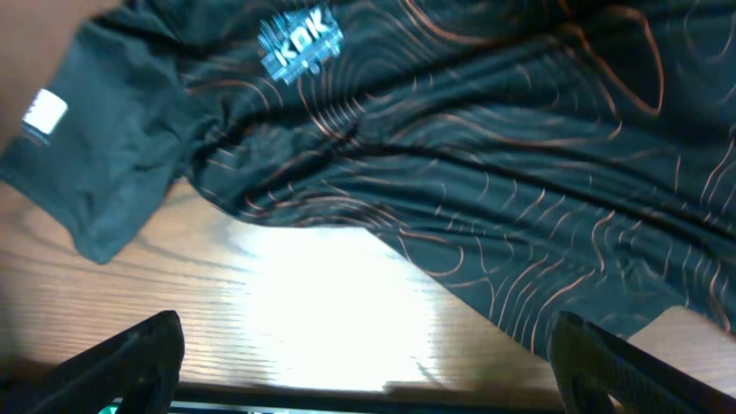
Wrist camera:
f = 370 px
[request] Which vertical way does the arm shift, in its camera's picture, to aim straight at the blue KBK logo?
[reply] up
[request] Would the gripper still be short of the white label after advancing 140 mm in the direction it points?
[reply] Yep
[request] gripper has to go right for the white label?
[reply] Nope
